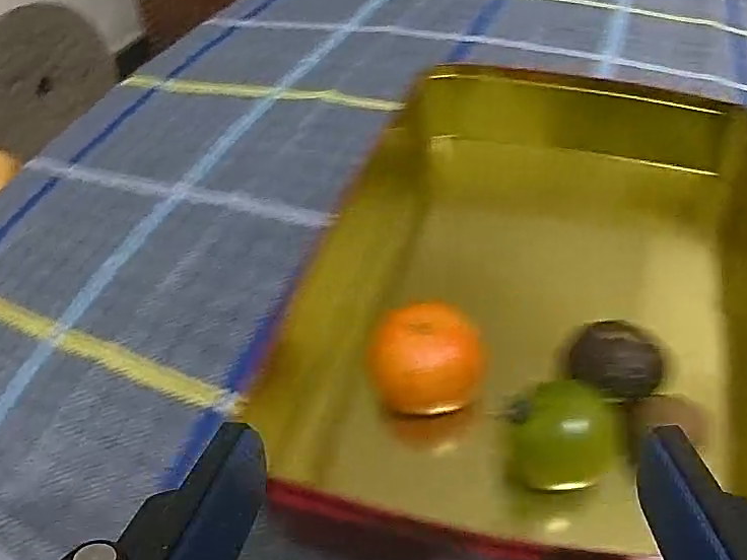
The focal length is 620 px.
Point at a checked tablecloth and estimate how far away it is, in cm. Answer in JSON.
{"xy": [122, 229], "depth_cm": 30.7}
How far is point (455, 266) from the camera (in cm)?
27.9
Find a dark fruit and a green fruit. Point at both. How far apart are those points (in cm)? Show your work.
Dark fruit: at (614, 358), depth ~ 20.8 cm
Green fruit: at (563, 434), depth ~ 18.6 cm
Difference across the image ~ 3.0 cm
Depth difference = 20.8 - 18.6 = 2.2 cm
Straight-line distance = sqrt(difference across the image**2 + depth difference**2) = sqrt(3.0**2 + 2.2**2) = 3.7 cm
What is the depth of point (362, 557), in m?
0.188
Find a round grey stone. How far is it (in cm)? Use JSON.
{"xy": [36, 77], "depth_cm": 124.8}
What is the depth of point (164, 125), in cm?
37.9
